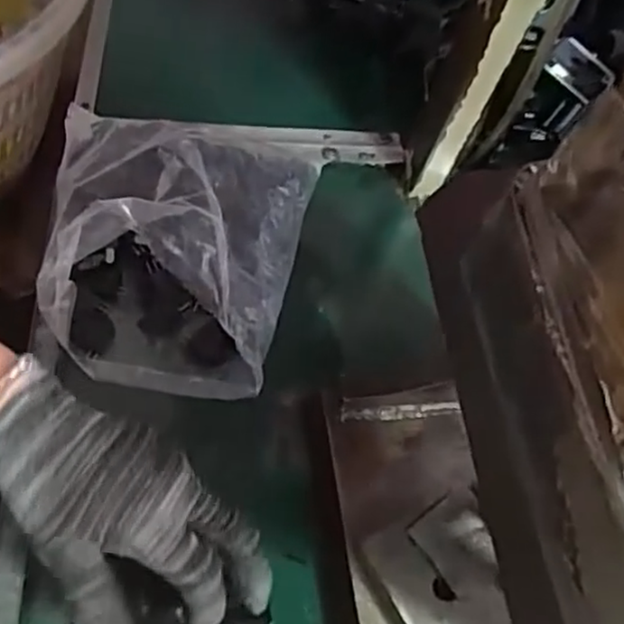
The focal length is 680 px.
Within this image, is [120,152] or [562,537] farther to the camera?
[120,152]

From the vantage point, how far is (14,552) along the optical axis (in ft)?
1.194

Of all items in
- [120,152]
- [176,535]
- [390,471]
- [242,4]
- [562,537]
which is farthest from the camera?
[242,4]

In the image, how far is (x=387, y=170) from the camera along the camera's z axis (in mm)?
562

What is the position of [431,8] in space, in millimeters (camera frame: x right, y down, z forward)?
(91, -249, 587)

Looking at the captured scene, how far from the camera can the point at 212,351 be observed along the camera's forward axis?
17.75 inches

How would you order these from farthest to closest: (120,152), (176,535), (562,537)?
1. (120,152)
2. (176,535)
3. (562,537)

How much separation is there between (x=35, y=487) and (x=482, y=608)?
23.2 centimetres

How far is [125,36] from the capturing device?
64.6 centimetres

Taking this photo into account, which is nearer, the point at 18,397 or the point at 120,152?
the point at 18,397

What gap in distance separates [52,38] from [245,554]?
0.501 meters

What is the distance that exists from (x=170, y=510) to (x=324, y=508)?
0.533 ft

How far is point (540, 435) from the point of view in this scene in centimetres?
19.3

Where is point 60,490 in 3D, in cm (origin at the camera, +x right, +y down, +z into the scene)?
(-11.5, 8.2, 29.2)

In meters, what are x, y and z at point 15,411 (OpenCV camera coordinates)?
(-0.142, 0.048, 0.303)

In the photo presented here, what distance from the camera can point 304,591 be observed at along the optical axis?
0.393 meters

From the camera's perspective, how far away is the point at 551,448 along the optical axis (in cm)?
18.9

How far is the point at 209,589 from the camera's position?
0.299 meters

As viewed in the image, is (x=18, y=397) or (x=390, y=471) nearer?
(x=18, y=397)

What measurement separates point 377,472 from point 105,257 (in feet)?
0.735

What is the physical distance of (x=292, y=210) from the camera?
1.625 feet

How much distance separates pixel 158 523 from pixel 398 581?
143mm

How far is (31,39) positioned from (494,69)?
377 millimetres
